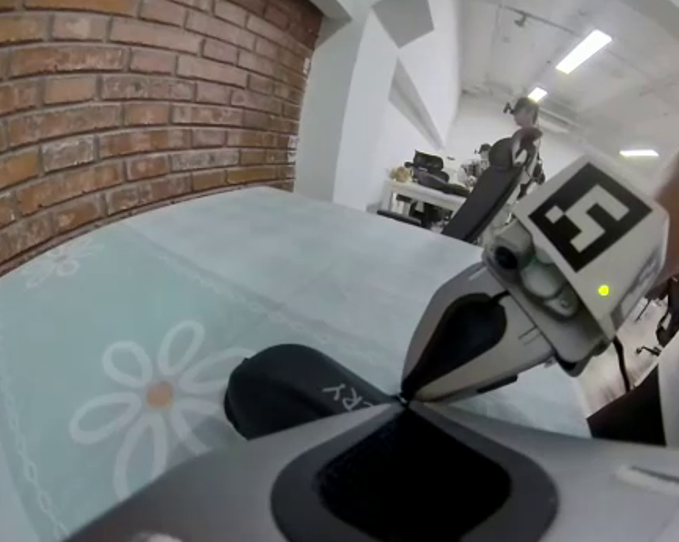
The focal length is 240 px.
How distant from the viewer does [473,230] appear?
0.667m

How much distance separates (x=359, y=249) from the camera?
41.2 cm

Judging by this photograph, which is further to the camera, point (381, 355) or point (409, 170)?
point (409, 170)

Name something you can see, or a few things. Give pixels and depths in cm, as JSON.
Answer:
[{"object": "case", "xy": [289, 391], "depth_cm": 11.5}]

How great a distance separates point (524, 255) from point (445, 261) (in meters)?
0.323

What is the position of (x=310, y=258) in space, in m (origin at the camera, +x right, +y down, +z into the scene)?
(-0.044, -0.019, 0.361)

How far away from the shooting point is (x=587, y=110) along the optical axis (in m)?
2.562

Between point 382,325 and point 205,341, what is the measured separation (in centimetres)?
17.1

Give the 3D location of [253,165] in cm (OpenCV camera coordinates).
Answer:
(-30.0, -35.7, 79.2)

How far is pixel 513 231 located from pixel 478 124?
555.5cm

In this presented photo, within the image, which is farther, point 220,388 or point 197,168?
point 197,168

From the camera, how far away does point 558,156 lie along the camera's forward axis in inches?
134.61

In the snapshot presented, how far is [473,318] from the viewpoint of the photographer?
0.152 meters

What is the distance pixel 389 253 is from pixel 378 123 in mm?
945

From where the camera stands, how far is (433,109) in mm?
2219

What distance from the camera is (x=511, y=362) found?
10.6 centimetres

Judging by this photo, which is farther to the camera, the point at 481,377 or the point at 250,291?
the point at 250,291

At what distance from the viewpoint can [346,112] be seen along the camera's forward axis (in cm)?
82.9
